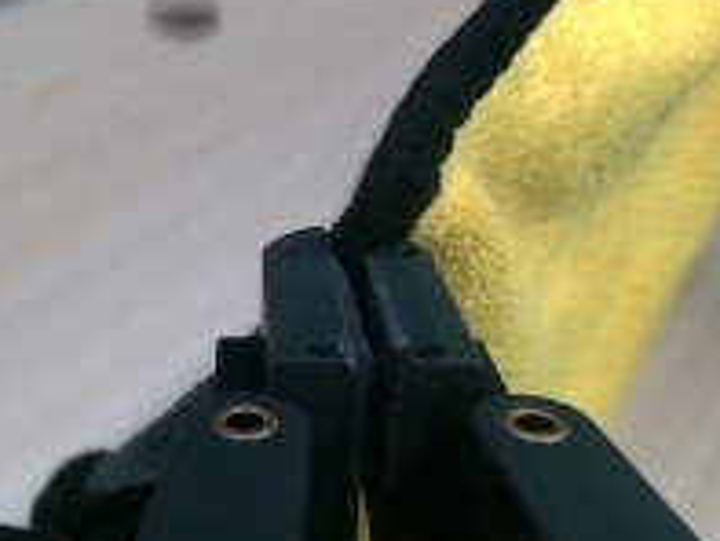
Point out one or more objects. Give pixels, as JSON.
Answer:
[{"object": "yellow cloth", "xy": [626, 148]}]

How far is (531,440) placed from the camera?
0.072 m

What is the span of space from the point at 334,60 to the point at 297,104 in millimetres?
59

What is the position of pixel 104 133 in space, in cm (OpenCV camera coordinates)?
(-13.5, -7.2, 40.4)

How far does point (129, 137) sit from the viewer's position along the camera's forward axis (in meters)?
0.406

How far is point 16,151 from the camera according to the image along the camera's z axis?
1.253ft

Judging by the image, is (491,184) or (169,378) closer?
(491,184)

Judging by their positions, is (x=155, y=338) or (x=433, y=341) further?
(x=155, y=338)

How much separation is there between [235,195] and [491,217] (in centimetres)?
28.3

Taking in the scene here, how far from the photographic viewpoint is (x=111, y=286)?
33.1cm

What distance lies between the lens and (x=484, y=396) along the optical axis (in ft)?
0.257

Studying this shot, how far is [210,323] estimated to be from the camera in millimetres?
328

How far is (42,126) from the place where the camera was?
1.311 feet

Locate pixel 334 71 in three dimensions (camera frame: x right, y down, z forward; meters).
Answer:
(-0.017, -0.123, 0.488)

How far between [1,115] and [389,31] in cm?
26.1

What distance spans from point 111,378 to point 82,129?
0.540ft

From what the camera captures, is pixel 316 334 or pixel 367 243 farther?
pixel 367 243

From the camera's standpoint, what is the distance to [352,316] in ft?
0.297
